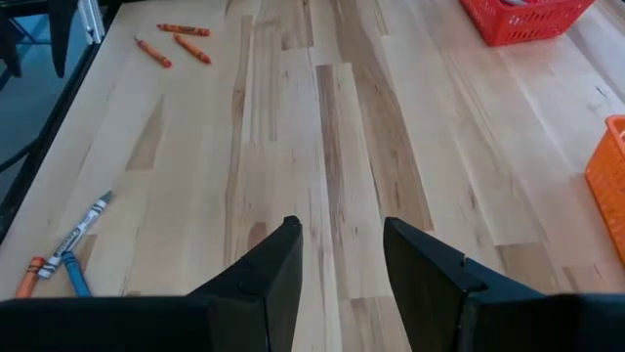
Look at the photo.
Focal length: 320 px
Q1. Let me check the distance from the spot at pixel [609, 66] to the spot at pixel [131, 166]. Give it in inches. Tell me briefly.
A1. That's roughly 21.2 inches.

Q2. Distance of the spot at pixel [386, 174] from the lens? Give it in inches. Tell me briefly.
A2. Approximately 11.9 inches.

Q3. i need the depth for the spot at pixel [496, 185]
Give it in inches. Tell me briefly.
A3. Estimated at 11.3 inches.

